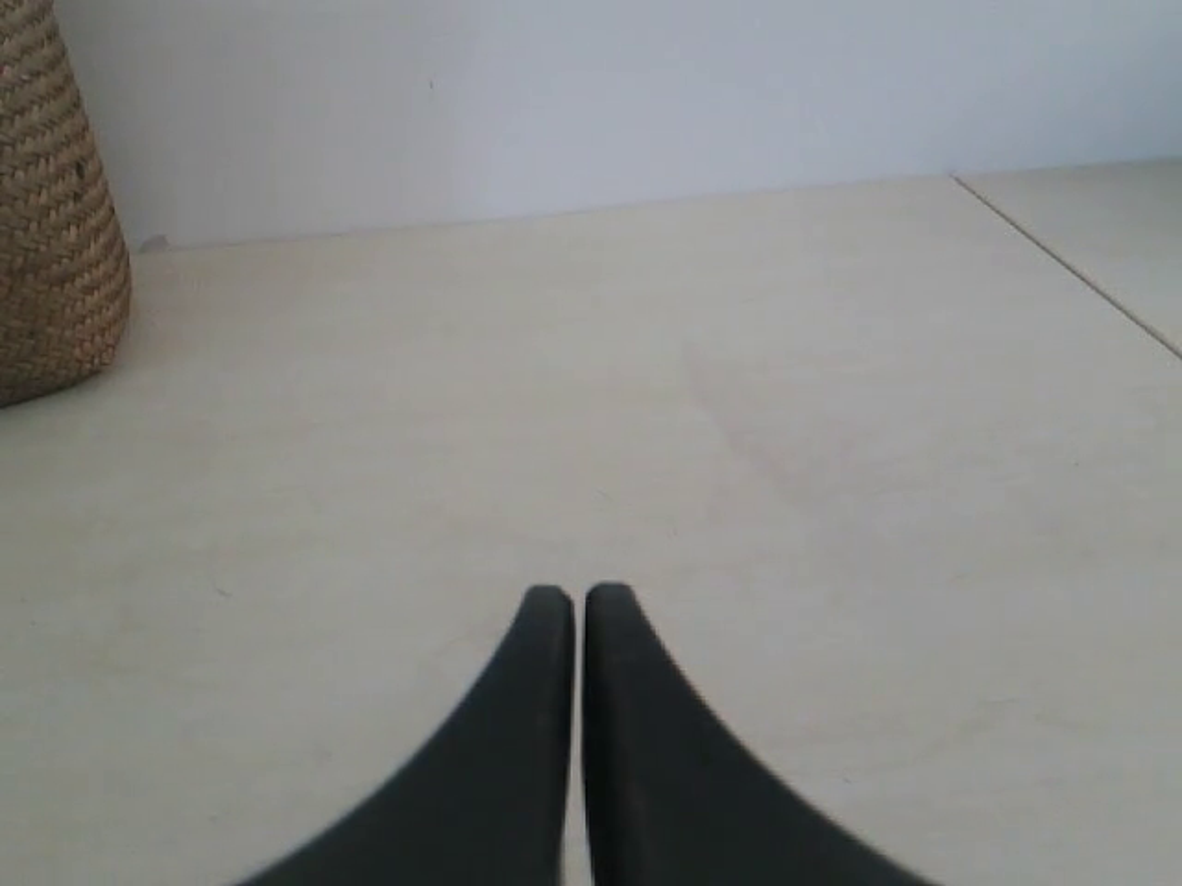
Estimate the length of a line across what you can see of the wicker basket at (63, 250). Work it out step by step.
True size ≈ 17.8 cm
Edges: (65, 50), (65, 386)
Size in the image = 386 - 50 = 336 px
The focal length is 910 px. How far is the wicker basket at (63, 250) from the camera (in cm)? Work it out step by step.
Depth = focal length * true size / size in the image = 910 * 17.8 / 336 = 48.2 cm
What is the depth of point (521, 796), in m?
0.070
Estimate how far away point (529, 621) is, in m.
0.101
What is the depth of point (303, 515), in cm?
40.9
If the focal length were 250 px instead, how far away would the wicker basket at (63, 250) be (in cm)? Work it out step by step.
Depth = focal length * true size / size in the image = 250 * 17.8 / 336 = 13.2 cm
